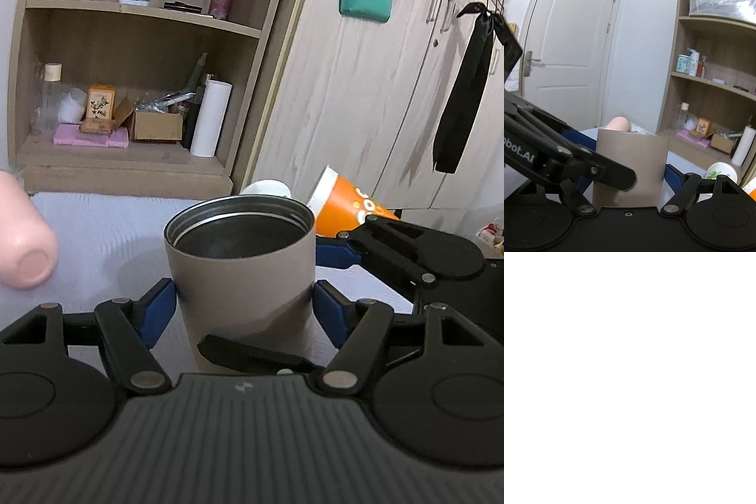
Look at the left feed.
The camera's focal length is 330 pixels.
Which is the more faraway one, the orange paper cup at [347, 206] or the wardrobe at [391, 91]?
The wardrobe is the farther one.

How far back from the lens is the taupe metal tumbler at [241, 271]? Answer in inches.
About 4.8 inches from the camera.

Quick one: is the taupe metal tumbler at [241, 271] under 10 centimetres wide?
yes

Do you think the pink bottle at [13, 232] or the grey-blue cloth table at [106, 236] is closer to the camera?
The pink bottle, it seems.

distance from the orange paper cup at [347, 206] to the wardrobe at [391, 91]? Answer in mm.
Looks like 487 millimetres.

